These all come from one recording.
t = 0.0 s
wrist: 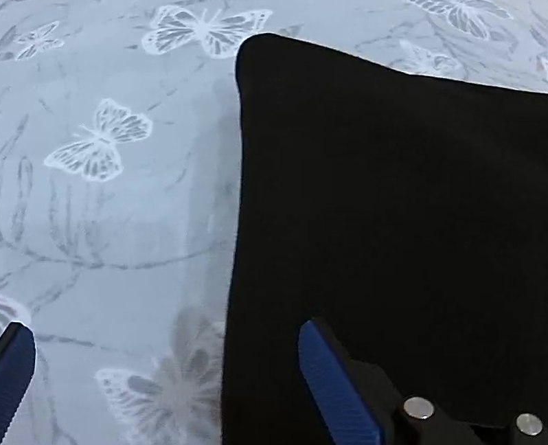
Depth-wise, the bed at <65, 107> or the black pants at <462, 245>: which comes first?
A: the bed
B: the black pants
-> B
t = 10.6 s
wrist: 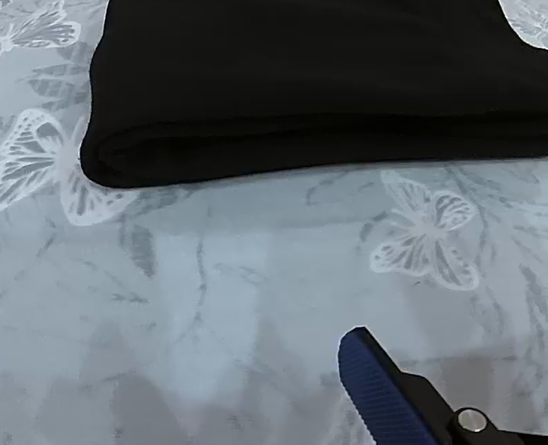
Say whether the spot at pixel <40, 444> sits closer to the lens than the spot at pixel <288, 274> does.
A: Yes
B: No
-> A
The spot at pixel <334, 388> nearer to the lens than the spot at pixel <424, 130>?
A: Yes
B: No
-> A
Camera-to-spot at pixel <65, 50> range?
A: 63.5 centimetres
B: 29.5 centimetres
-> B
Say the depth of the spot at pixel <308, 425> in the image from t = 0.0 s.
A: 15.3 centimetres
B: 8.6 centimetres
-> A
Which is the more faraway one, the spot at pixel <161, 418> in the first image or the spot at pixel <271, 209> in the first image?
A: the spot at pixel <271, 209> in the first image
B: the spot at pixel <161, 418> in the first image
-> A
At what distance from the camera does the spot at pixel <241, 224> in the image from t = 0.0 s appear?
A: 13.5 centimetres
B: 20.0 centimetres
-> B
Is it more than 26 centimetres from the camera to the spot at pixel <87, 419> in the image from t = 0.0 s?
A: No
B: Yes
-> A
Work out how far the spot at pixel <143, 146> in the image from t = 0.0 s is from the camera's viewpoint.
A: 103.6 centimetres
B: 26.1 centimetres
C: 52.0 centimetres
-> B
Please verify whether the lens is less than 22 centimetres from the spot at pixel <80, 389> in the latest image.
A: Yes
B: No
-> A
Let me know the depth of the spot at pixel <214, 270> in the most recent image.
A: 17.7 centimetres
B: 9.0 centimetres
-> A
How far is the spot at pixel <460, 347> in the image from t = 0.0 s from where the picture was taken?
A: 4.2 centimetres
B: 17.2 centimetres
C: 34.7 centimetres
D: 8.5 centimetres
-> B
